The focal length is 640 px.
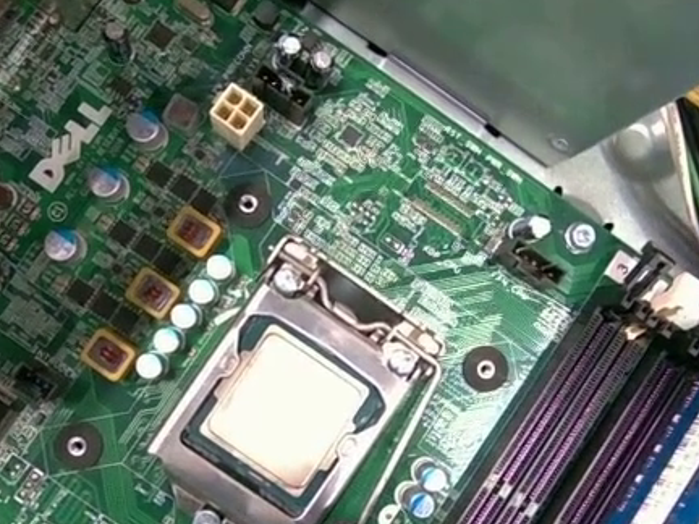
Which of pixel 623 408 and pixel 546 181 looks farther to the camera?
pixel 546 181

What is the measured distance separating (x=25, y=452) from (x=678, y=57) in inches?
6.53

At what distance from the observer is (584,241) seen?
0.579 feet

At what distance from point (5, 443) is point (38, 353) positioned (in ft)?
0.078

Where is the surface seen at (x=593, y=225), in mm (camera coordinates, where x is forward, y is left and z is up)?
(178, -64, 9)

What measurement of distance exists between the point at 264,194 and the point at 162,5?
57 millimetres

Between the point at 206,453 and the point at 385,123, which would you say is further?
the point at 385,123

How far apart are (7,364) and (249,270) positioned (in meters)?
0.066

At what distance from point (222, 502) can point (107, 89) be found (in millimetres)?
110

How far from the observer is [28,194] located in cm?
15.8

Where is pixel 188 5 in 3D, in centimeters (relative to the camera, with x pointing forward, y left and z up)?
(16.8, 4.2, 6.7)

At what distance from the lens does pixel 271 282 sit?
0.534ft

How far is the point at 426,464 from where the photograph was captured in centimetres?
16.1

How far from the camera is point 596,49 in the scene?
0.137 meters

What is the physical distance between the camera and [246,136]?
0.529ft

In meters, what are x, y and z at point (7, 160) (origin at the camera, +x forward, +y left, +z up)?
(0.158, 0.088, 0.026)

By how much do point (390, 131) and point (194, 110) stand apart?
0.169 feet

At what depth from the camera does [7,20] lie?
16.2 cm

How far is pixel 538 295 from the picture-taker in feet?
0.572

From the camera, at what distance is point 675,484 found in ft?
0.493
